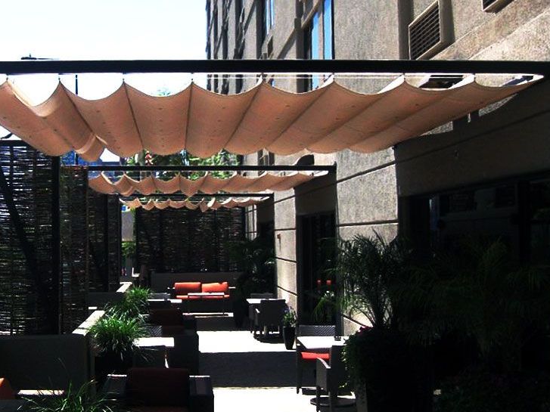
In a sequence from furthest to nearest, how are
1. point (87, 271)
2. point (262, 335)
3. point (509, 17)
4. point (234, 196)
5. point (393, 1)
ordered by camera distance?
1. point (234, 196)
2. point (262, 335)
3. point (87, 271)
4. point (393, 1)
5. point (509, 17)

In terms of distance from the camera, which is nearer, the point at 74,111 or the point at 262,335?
the point at 74,111

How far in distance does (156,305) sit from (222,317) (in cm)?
659

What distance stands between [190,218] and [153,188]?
1045 centimetres

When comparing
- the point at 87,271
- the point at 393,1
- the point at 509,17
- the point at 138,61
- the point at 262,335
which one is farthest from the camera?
the point at 262,335

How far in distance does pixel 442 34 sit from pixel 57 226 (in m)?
4.55

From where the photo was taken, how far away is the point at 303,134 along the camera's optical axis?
8.16 metres

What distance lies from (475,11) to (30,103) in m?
3.95

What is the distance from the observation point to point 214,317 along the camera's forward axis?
20.8m

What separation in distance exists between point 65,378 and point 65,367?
0.11m

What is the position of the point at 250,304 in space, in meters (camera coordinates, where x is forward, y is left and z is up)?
(16.49, 0.52, -2.06)

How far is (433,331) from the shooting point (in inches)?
242

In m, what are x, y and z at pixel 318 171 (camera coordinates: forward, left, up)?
(13.13, -0.73, 0.58)

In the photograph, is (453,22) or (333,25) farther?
(333,25)

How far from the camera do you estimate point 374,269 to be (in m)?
7.41

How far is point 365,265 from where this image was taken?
7446mm

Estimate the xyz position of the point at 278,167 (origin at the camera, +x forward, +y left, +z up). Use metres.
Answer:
(12.89, -0.05, 0.63)

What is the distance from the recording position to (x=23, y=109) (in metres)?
6.34

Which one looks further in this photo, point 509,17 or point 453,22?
point 453,22

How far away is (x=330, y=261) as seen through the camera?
10.6 metres

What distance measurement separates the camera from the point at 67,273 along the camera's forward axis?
411 inches

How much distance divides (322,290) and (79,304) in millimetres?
4425

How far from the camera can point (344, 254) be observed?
7748 mm
